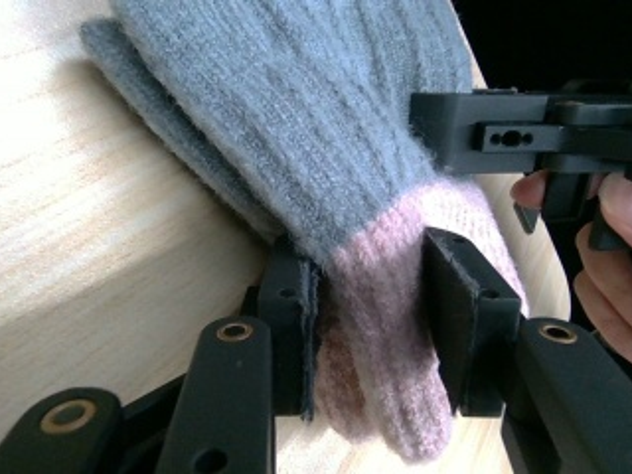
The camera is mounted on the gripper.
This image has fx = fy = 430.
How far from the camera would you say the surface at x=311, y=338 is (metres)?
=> Seen from the camera, the surface at x=311, y=338 lies at a depth of 0.079 m.
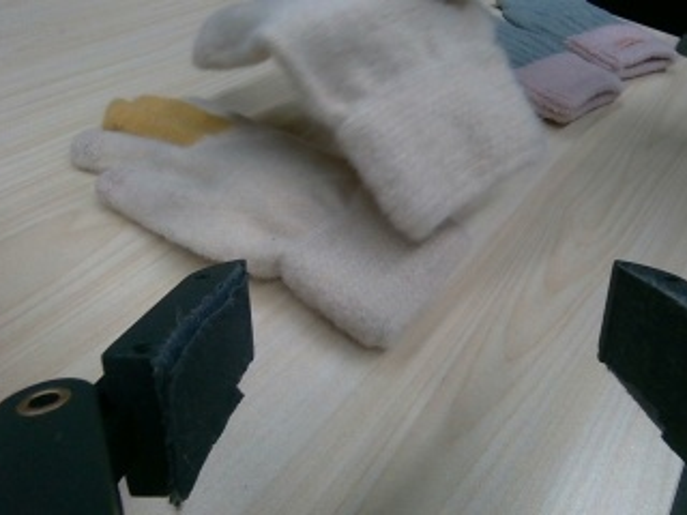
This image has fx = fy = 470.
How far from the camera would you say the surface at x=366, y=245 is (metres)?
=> Seen from the camera, the surface at x=366, y=245 lies at a depth of 0.195 m.
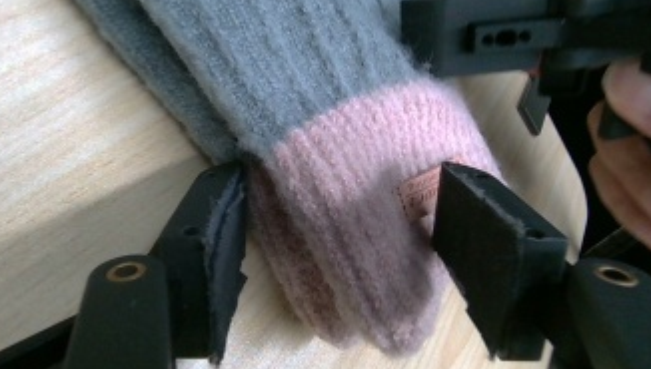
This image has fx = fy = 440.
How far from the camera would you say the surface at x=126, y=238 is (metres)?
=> Seen from the camera, the surface at x=126, y=238 lies at a depth of 0.091 m.
